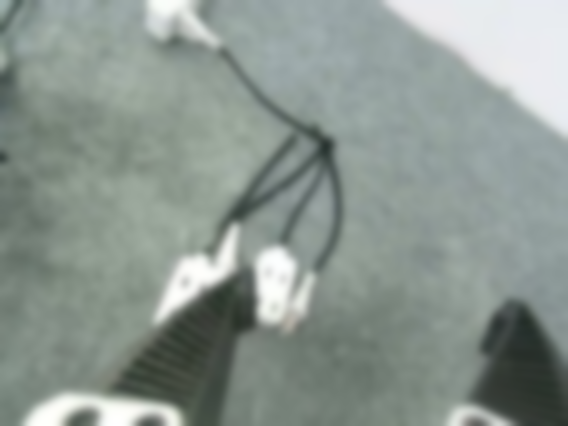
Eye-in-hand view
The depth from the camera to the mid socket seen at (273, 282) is 10.9 inches.
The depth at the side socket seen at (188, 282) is 10.1 inches.
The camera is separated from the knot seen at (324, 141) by 13.8 inches.
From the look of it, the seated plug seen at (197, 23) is 12.8 inches from the camera.
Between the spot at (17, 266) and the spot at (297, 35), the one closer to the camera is the spot at (17, 266).
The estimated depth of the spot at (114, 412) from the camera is 2.7 inches.
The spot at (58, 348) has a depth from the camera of 9.3 inches.
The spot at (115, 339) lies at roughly 9.7 inches from the camera.
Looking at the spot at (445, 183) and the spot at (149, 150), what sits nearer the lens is the spot at (149, 150).
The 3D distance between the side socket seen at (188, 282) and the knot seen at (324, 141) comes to 6.7 inches.
